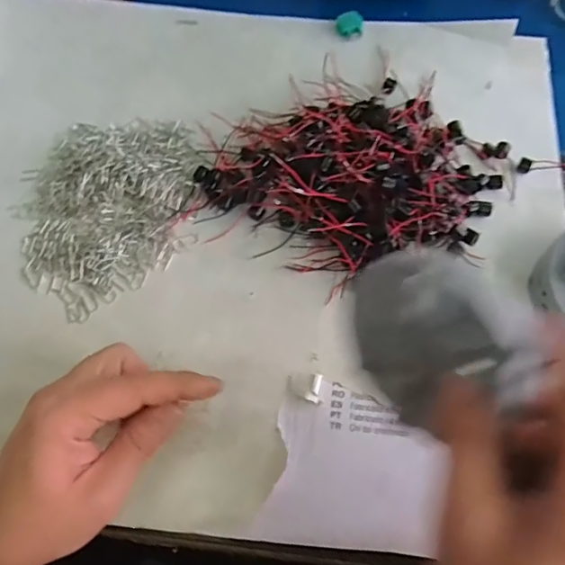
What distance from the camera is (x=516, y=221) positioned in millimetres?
402

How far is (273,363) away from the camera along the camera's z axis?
1.182 ft

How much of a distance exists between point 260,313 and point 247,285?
0.078ft

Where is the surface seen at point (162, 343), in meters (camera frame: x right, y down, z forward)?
(-0.086, 0.043, 0.366)

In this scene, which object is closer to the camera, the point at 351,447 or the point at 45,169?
the point at 351,447

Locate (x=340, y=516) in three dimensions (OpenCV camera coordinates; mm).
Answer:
(36, 147, 321)

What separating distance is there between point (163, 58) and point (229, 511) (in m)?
0.383

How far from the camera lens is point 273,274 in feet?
1.269

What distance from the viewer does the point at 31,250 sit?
38.9cm

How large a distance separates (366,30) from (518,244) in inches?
9.57

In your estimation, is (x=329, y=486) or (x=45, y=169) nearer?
(x=329, y=486)

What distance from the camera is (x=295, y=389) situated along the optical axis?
35.1cm

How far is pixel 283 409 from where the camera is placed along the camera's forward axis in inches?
13.63

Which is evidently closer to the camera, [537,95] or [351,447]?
[351,447]

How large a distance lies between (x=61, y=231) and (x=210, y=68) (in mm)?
202

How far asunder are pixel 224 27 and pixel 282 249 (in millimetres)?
241

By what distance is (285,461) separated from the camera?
33.0 centimetres

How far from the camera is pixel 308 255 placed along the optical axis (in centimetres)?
38.8

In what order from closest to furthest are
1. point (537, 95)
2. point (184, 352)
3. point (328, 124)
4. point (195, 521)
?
point (195, 521)
point (184, 352)
point (328, 124)
point (537, 95)

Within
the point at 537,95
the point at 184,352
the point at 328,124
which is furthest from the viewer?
the point at 537,95

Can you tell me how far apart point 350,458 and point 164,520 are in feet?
0.400

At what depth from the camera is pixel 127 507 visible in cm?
30.5

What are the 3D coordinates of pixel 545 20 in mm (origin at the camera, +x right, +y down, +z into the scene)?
(248, -248, 485)
